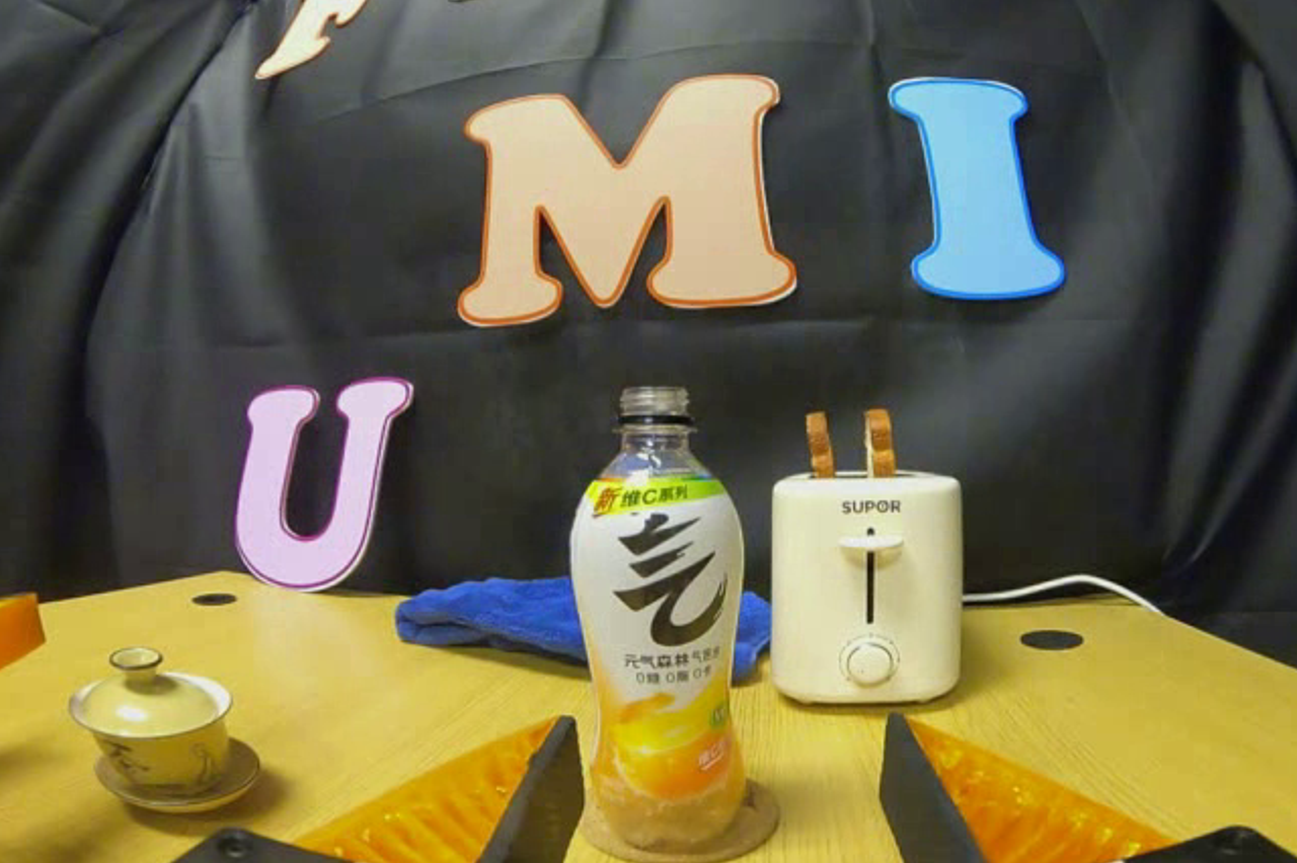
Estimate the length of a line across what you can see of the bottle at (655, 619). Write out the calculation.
Physical size ≈ 5.7 cm
Edge pixels: (581, 621), (737, 618)
Size in the image = sqrt((737 - 581)^2 + (621 - 618)^2) = 156 px
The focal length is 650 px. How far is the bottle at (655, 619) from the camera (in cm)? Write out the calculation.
Depth = focal length * physical size / size in the image = 650 * 5.7 / 156 = 23.8 cm
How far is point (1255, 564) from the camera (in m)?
0.56
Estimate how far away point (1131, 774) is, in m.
0.26
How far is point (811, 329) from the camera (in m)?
0.67
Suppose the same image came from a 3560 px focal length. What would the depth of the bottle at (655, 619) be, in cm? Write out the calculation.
Depth = focal length * physical size / size in the image = 3560 * 5.7 / 156 = 130.1 cm
